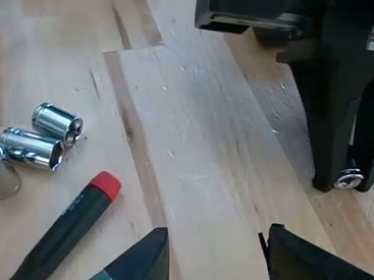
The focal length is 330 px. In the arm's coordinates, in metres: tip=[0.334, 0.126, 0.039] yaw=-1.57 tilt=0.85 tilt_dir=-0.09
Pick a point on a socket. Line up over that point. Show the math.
Socket: pixel (351, 182)
Spot straight below the gripper: (200, 275)
Gap right in the picture ≈ 0.087 m
Gap up in the picture ≈ 0.054 m
Picture right, in the arm's axes = (cos(yaw), sin(yaw)) = (cos(-1.57), sin(-1.57)) = (0.001, -1.000)
Picture up, in the arm's axes = (-sin(yaw), cos(yaw)) = (1.000, 0.001)
Move = gap right × picture right + gap up × picture up = 0.087 × (0.001, -1.000) + 0.054 × (1.000, 0.001) = (0.054, -0.087) m
Target = tip + move = (0.334, 0.126) + (0.054, -0.087) = (0.388, 0.039) m
Length of the move = √(0.054² + (-0.087)²) = 0.102 m
Lined up to begin with (within 0.02 m)? 0.102 ≥ 0.02, so no
